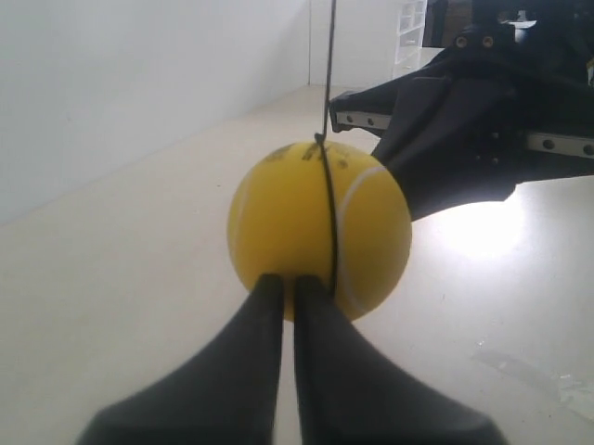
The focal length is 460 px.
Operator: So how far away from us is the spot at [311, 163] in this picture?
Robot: 13.6 centimetres.
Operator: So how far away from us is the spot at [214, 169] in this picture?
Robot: 71.6 centimetres.
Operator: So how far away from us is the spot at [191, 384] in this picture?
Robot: 6.6 centimetres.
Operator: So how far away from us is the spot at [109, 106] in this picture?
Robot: 67.3 centimetres.
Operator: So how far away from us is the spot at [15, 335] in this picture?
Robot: 39.2 centimetres.
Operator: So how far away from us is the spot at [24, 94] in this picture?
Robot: 55.8 centimetres.
